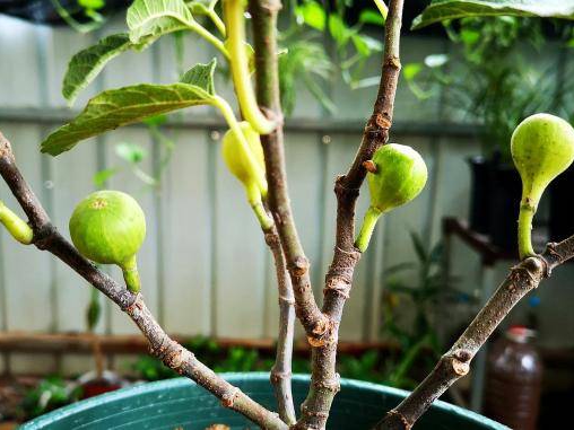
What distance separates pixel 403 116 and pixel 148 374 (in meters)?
1.12

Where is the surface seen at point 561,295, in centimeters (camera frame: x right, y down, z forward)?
(90, 26, 185)

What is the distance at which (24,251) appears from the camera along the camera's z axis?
1.83 metres

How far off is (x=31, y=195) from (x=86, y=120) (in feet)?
0.20

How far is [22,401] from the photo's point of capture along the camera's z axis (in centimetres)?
179

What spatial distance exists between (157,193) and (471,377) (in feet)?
3.65

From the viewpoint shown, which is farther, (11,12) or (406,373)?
(406,373)

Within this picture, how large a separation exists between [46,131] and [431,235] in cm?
128

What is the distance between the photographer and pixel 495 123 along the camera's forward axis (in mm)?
1489

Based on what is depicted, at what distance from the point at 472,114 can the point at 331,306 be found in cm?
136

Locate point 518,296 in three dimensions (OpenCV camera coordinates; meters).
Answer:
(0.15, 0.05, 0.36)

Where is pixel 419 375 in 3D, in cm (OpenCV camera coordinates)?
(46, 55, 193)

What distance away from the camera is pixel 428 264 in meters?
1.76

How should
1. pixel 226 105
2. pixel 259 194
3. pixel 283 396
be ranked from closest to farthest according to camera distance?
pixel 226 105 < pixel 259 194 < pixel 283 396

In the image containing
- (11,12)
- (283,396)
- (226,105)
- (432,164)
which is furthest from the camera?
(432,164)

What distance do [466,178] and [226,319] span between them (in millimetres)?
927

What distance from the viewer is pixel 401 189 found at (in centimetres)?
34

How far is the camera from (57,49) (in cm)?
169

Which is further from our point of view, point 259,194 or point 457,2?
point 259,194

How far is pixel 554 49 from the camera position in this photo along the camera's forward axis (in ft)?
5.63

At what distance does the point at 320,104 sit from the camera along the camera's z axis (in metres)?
1.75

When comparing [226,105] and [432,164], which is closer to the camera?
[226,105]

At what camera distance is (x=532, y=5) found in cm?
26
